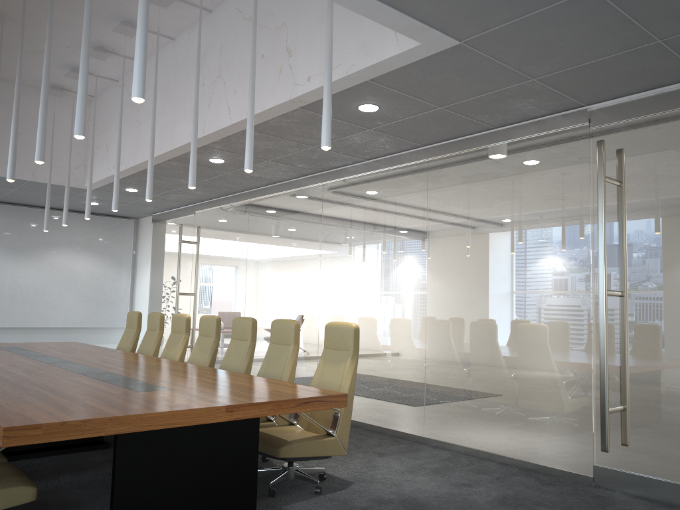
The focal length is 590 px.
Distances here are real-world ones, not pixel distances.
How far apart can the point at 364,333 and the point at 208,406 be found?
414 cm

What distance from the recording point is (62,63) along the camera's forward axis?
8.61 m

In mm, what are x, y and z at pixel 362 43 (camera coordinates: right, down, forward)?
(189, -1742, 4849)

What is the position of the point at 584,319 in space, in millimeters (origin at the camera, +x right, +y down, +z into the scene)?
(2270, 602, 5479)

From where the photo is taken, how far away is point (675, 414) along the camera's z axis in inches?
191

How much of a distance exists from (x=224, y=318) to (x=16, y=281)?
486cm

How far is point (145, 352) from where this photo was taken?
329 inches

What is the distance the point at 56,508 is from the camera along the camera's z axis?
436 cm

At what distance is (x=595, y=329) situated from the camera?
542 centimetres

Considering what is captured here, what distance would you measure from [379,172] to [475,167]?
5.01 ft

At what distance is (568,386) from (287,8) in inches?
178

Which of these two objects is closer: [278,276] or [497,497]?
[497,497]

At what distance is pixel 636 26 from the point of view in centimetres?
402

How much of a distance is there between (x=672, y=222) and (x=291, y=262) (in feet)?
17.7

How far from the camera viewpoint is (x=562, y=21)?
3984mm

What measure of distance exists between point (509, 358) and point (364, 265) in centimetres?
244

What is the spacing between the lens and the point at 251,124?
4845mm

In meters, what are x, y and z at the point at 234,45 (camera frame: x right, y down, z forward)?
(-1.17, -2.31, 6.49)

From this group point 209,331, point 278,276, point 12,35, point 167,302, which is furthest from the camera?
point 167,302

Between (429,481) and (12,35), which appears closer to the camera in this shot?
(429,481)

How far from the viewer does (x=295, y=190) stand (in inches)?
359

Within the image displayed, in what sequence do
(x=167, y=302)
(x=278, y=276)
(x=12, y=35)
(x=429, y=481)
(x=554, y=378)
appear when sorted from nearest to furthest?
(x=429, y=481) < (x=554, y=378) < (x=12, y=35) < (x=278, y=276) < (x=167, y=302)

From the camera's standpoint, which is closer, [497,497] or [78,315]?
[497,497]
